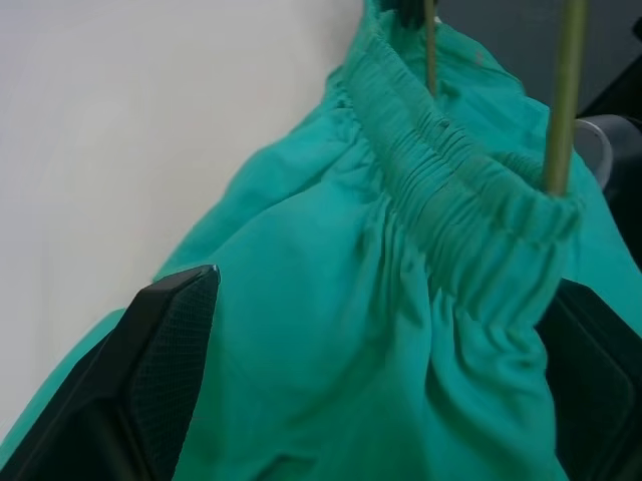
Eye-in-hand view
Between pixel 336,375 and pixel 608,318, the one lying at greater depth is pixel 336,375.
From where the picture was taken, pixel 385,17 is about 20 cm away.
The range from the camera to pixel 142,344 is 7 cm.
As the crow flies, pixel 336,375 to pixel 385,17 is 18 cm.
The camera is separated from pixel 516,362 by 7 cm.
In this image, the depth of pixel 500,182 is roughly 8 cm.
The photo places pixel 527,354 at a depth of 7 cm.
